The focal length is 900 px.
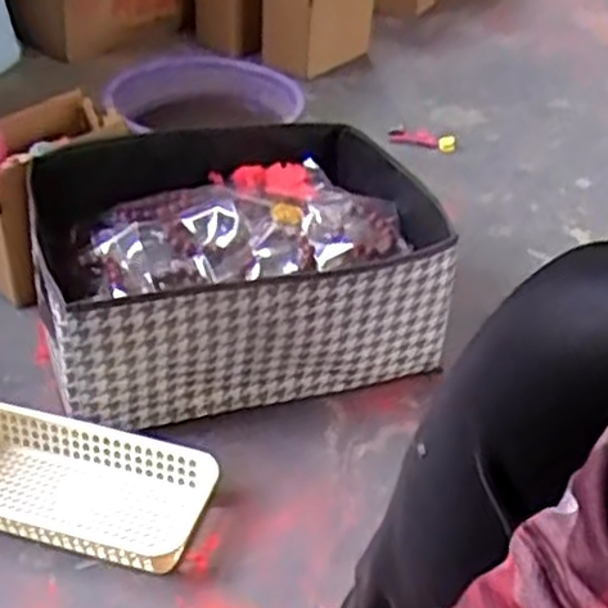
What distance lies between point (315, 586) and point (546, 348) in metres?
0.499

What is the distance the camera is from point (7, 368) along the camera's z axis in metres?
1.010

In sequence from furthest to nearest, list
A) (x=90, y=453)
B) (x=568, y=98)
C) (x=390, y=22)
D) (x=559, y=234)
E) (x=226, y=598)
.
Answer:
1. (x=390, y=22)
2. (x=568, y=98)
3. (x=559, y=234)
4. (x=90, y=453)
5. (x=226, y=598)

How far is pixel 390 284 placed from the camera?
90.4cm

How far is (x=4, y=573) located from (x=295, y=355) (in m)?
0.354

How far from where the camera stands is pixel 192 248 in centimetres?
97.7

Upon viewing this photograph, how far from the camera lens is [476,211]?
1.378m

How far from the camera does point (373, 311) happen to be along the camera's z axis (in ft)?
3.015

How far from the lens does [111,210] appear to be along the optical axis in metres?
1.057

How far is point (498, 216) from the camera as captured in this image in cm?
136.9

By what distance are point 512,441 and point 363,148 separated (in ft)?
2.472

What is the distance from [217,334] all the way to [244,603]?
256mm

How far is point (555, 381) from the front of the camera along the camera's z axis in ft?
1.272

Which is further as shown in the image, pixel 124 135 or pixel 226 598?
pixel 124 135

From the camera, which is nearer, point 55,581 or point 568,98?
point 55,581

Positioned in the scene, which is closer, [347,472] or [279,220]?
[347,472]

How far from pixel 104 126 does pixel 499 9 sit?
128.1cm

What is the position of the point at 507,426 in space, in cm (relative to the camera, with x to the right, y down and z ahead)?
(8.9, 5.4, 39.4)

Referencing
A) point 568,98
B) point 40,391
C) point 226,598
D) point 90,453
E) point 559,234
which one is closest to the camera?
point 226,598

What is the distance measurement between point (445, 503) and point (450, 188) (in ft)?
3.312

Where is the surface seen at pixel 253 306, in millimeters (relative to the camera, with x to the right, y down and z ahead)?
(-48, 3, 862)

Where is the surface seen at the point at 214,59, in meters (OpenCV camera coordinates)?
(-0.153, -0.412, 1.556)

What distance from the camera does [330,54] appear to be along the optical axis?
1.744m
